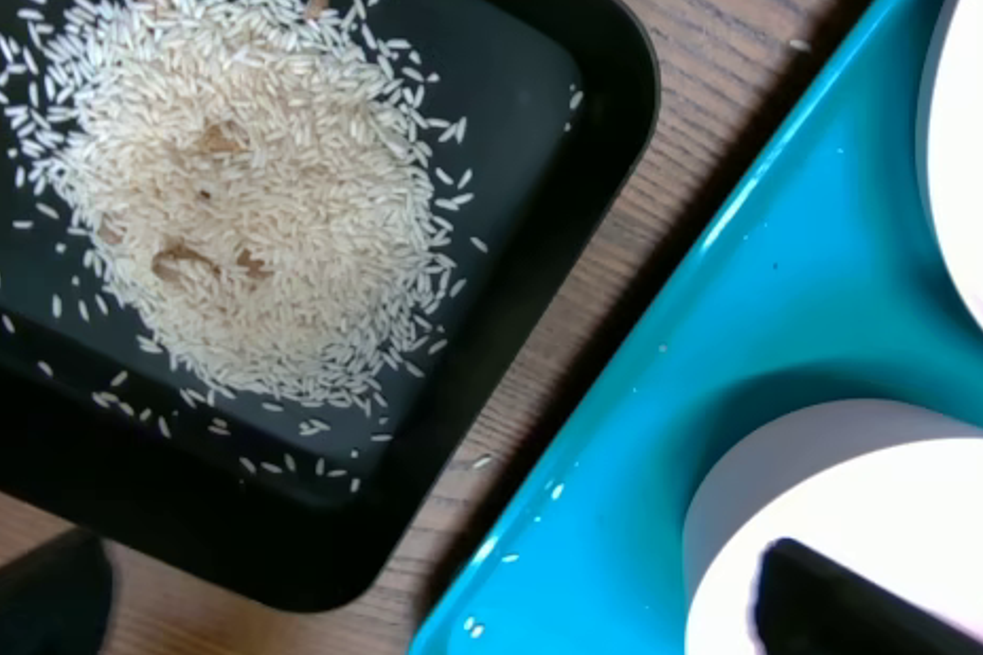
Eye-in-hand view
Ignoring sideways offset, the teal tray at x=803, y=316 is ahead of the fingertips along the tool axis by 114 millimeters.
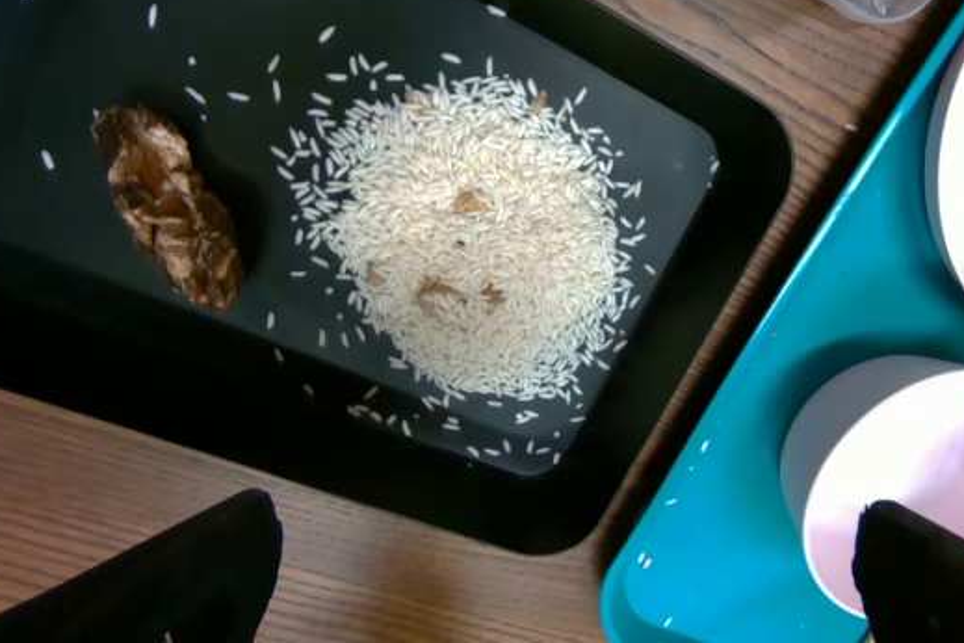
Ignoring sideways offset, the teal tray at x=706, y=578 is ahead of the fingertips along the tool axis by 140 millimeters.
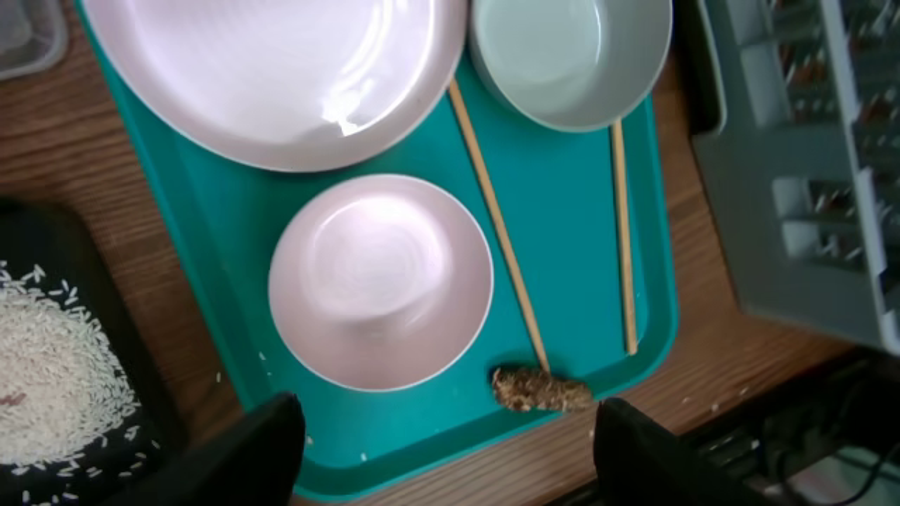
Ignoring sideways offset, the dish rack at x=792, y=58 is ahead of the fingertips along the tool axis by 200 millimeters.
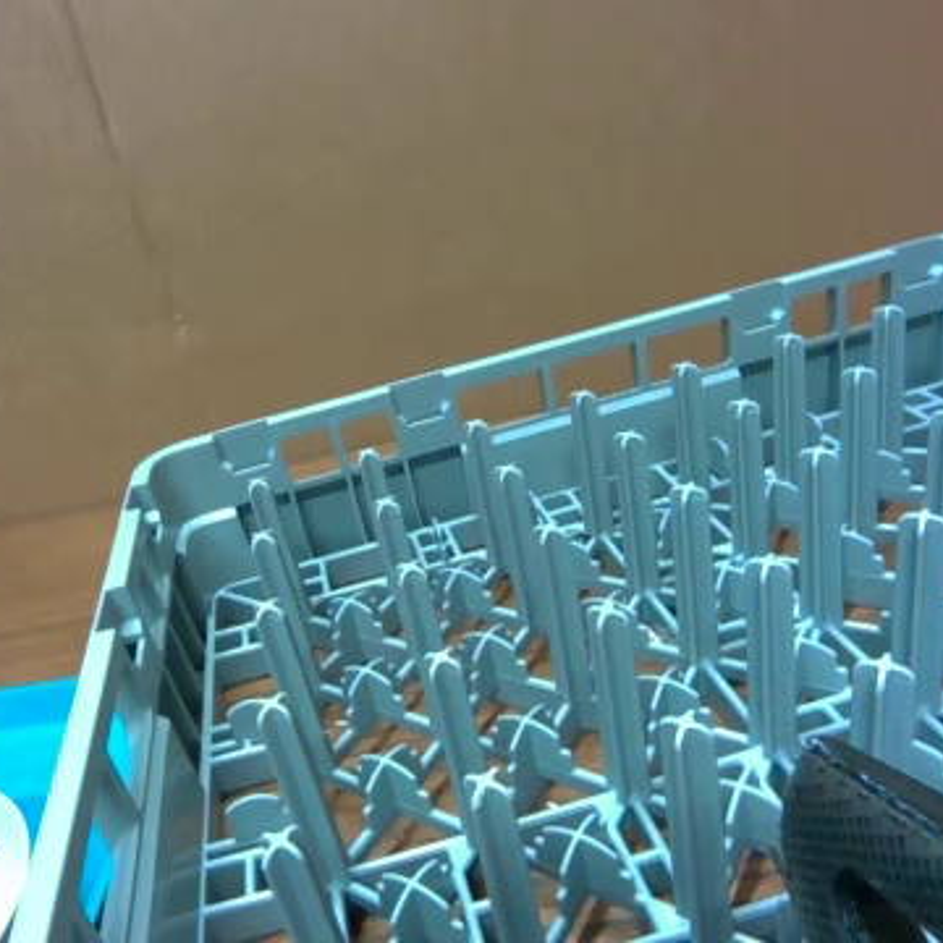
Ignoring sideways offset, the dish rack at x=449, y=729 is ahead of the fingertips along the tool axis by 129 millimeters.
